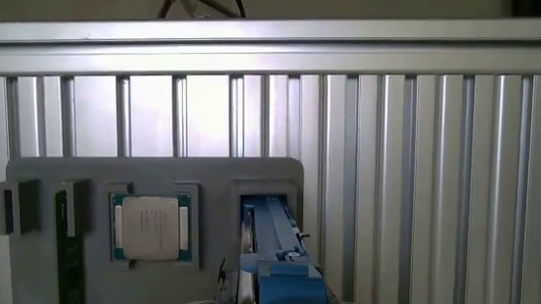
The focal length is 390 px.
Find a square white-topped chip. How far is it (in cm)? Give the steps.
Position in the image: (150, 218)
Edges: (150, 196), (150, 259)
Span in pixels = 259 - 196 = 63 px
Real span ≈ 4.2 cm
Depth = focal length * real span / span in pixels = 390 * 4.2 / 63 = 26.0 cm
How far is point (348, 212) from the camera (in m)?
0.27
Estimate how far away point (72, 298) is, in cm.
25.4
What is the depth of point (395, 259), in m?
0.27
